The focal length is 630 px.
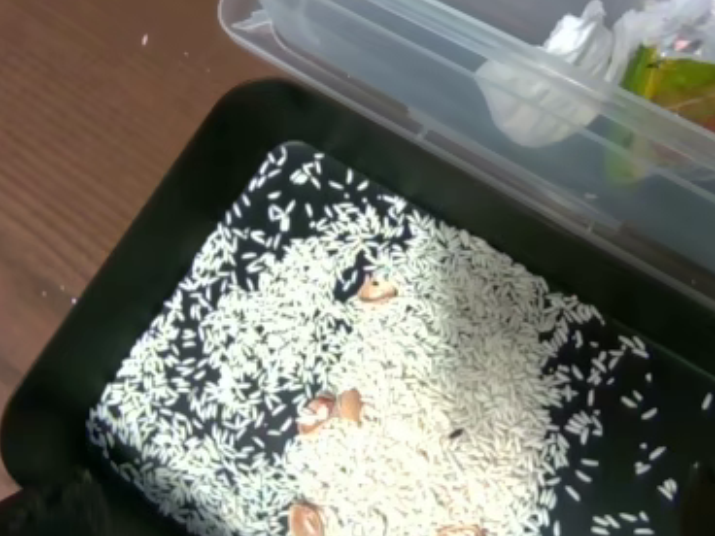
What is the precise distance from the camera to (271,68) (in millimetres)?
308

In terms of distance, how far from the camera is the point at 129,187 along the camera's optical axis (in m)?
0.307

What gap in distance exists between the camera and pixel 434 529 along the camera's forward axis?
24.1cm

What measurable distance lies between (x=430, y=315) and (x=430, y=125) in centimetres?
8.3

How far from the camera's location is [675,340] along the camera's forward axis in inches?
9.34

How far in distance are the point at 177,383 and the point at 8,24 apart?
22.2 cm

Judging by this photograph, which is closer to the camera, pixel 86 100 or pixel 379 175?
pixel 379 175

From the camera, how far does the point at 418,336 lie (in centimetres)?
26.1

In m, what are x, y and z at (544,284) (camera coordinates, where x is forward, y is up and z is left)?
(0.257, -0.007, -0.077)

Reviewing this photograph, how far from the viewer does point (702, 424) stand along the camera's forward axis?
23.4 cm

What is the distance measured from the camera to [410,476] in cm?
24.8

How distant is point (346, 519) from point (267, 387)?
0.206 ft

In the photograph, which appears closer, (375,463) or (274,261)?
(375,463)

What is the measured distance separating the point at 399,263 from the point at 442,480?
0.090 metres

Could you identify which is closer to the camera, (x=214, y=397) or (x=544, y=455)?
(x=544, y=455)

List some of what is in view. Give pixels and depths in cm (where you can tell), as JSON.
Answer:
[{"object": "crumpled tissue", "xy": [568, 70], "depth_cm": 17.3}, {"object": "black tray", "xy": [70, 369], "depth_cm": 26.1}, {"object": "clear tub", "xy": [401, 70]}]

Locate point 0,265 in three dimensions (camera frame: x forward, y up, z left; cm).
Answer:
(31.0, 0.1, 17.1)

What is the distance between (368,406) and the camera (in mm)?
257
